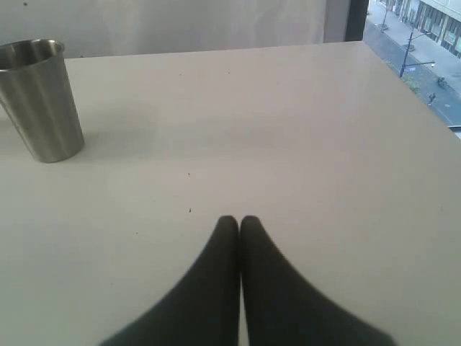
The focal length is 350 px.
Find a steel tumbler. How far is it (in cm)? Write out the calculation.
Location: (39, 99)
Opposite edges: (24, 40), (51, 162)
Apparent size = sqrt((51 - 24)^2 + (162 - 40)^2) = 125 px
True size: about 14.6 cm
Depth = focal length * true size / apparent size = 350 * 14.6 / 125 = 40.9 cm
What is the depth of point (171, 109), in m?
0.54
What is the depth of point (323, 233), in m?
0.33
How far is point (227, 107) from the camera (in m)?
0.54
